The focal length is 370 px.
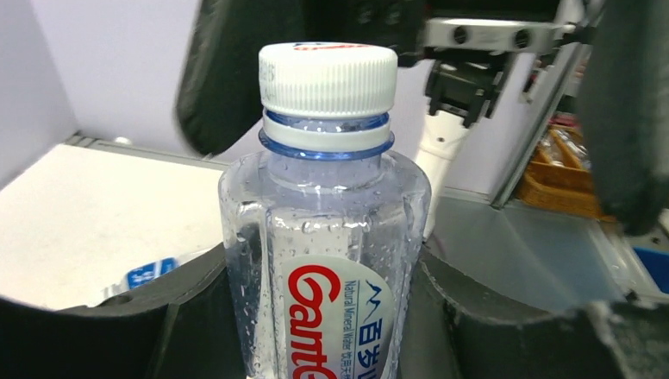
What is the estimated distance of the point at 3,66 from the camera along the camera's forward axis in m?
0.703

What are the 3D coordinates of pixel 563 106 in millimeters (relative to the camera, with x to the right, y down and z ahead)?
(444, -160, 710)

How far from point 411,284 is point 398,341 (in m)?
0.018

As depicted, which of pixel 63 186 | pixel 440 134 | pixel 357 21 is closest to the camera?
pixel 357 21

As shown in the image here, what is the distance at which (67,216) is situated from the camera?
706 mm

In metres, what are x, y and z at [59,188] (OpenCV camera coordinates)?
(-0.557, -0.002, 0.757)

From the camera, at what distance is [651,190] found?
62 millimetres

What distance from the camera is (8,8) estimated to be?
69.0 centimetres

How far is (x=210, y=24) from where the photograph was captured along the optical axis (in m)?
0.084

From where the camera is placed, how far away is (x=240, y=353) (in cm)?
11.2

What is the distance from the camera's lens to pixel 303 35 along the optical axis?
0.124 meters

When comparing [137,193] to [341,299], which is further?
[137,193]

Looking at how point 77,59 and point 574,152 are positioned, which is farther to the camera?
point 574,152

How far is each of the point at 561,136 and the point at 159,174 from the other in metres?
1.108

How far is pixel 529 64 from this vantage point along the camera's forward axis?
69.5cm

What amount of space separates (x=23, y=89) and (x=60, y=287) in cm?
43.6

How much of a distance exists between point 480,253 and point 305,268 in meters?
0.754

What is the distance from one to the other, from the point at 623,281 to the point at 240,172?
2.991ft

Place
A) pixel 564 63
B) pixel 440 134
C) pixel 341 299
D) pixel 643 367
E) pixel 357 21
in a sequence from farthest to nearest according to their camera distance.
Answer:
pixel 564 63
pixel 440 134
pixel 357 21
pixel 341 299
pixel 643 367

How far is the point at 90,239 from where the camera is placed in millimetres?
674

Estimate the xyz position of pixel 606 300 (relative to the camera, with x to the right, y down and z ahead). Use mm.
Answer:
(525, 215, 705)

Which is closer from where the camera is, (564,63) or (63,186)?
(564,63)

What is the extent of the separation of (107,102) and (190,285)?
95.5 cm
